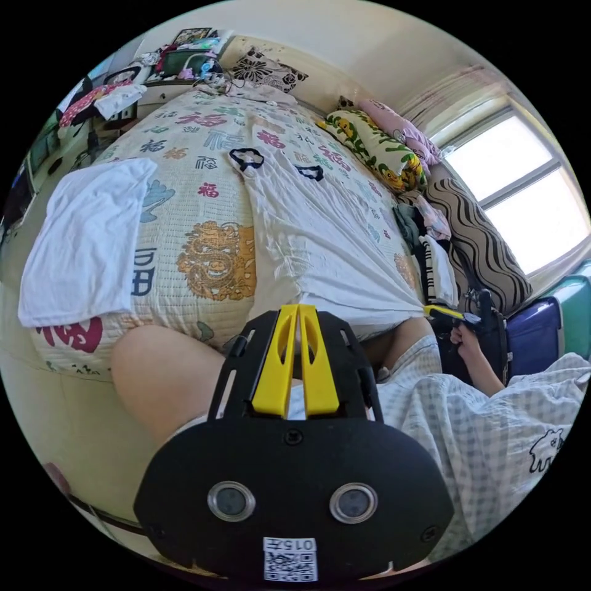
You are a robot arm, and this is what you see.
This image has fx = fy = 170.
am i right that the point at column 420, row 298 is further from camera than the point at column 188, row 166
=> yep
what's the real distance the point at column 259, row 357 to the point at column 414, row 364
=> about 44.6 cm
does the point at column 188, row 302 sit closer to the lens than the point at column 256, row 372 does
=> nope
Depth-wise, the point at column 259, row 357 or the point at column 414, row 364: which comes first?
=> the point at column 259, row 357
Please determine how far apart the point at column 188, row 166 and the point at column 448, row 303 are.
=> about 111.4 cm
Find the depth of the point at column 448, row 303.
=> about 65.3 cm
